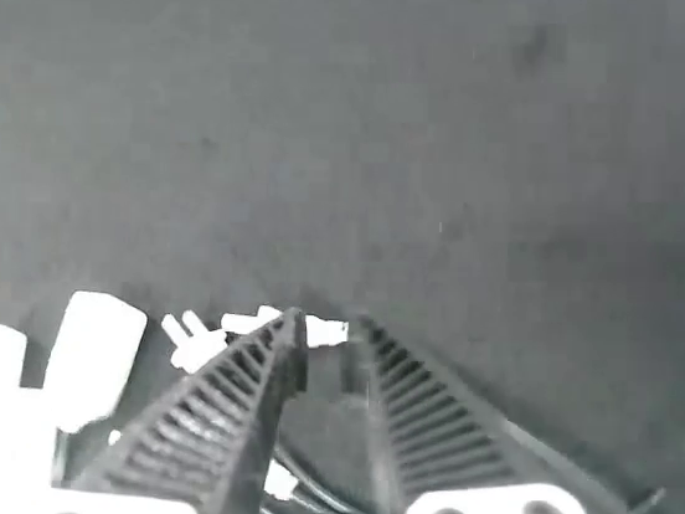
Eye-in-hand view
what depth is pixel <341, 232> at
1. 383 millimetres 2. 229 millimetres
2.
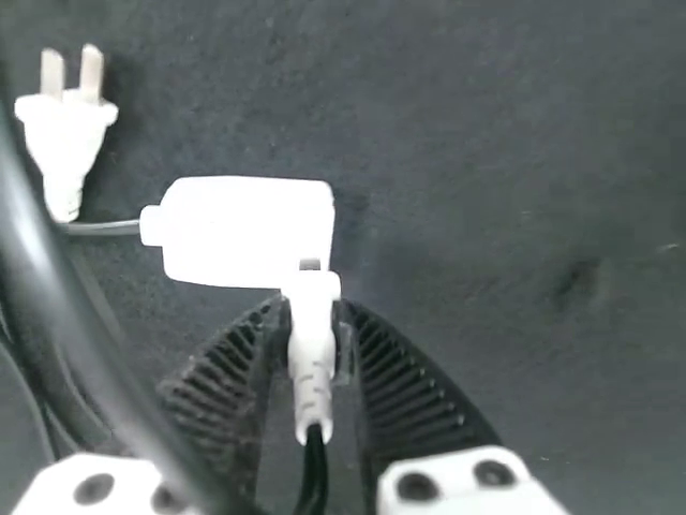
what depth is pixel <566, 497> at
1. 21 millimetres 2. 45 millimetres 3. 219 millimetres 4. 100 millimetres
3.
